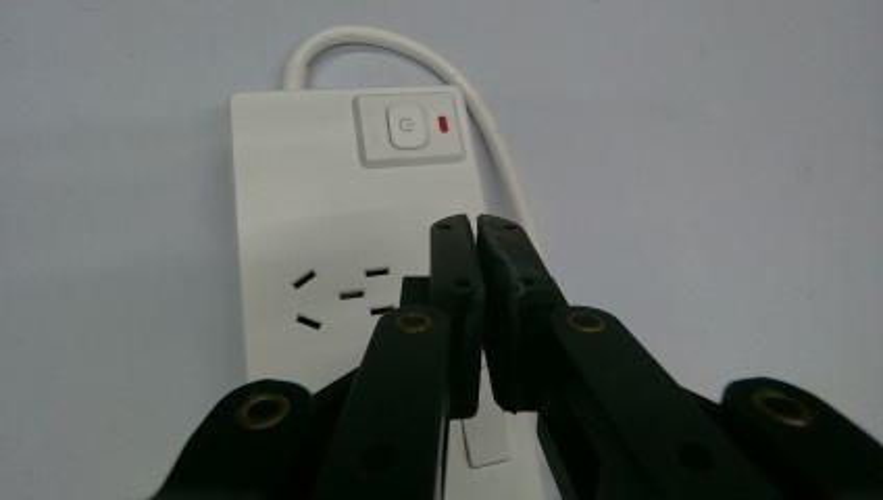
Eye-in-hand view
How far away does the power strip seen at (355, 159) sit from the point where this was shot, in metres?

0.16 metres.

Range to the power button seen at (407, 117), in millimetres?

163 millimetres.

